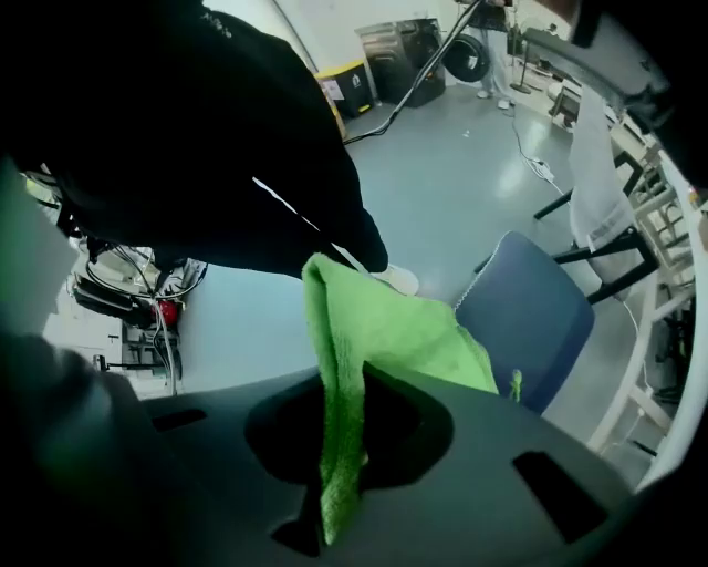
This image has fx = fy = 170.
> depth of the spot at (379, 153)
Give it in cm. A rough figure will do.
106 centimeters or so.
> What's the distance to the spot at (257, 363) from the camera position (cm)? A rough figure will do.
Around 95 centimeters.
> Relative to the camera, is the spot at (475, 292) farther off than the spot at (496, 179)?
No.
> Give the depth of the spot at (457, 298) relative to the camera. Give it in cm. A rough figure will do.
Somewhere near 72 centimeters.
> Give me the range from the camera to the spot at (453, 223). Give it in cm. A rough figure will do.
Around 79 centimeters.
> Tell me how far into the scene the spot at (235, 366) sits, measured from the camera. Give it in cm. A rough figure will do.
The depth is 102 centimeters.
